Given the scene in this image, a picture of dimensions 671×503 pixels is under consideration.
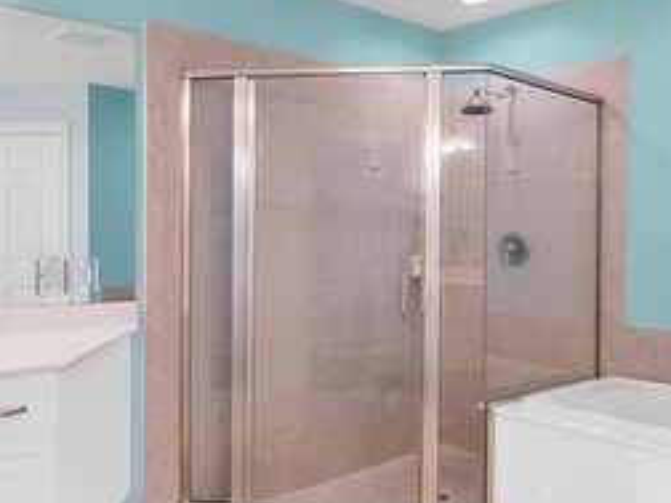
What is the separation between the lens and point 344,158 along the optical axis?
3085 mm

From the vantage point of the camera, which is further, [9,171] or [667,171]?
[667,171]

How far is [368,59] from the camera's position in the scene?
349 centimetres

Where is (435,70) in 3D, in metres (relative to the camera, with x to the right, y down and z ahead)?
(0.37, -0.72, 2.78)

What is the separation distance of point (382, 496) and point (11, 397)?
1727 millimetres

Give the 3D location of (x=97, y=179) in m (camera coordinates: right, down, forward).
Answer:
(-0.88, -0.26, 2.36)

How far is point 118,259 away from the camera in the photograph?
242cm

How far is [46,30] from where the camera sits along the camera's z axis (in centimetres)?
222

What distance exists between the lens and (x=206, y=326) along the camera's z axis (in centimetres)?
272

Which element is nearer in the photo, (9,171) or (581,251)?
(9,171)

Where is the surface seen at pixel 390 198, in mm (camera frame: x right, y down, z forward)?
(209, -234, 3036)

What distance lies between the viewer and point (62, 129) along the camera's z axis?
2283mm

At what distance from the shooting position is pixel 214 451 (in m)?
2.74

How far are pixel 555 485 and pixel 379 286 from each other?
1.04 metres

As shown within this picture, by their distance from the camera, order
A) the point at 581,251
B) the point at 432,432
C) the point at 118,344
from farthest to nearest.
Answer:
the point at 581,251 > the point at 432,432 > the point at 118,344

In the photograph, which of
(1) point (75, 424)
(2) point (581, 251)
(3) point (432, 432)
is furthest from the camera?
(2) point (581, 251)

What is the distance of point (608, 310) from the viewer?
10.8 feet

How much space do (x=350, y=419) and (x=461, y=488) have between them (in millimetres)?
573

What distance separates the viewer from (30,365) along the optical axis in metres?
1.70

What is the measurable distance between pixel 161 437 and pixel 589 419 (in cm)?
156

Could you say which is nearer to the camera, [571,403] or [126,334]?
[126,334]

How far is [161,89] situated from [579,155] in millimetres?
1939

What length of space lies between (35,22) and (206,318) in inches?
50.7
